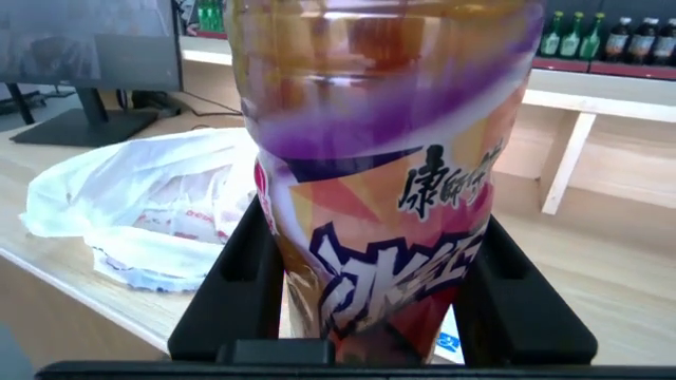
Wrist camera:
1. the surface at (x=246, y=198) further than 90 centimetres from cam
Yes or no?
No
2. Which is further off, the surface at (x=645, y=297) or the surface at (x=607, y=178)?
surface at (x=607, y=178)
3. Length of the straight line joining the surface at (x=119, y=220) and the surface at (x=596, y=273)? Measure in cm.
63.1
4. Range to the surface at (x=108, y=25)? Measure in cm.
67.7
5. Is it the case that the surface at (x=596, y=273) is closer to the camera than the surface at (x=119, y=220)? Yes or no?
Yes
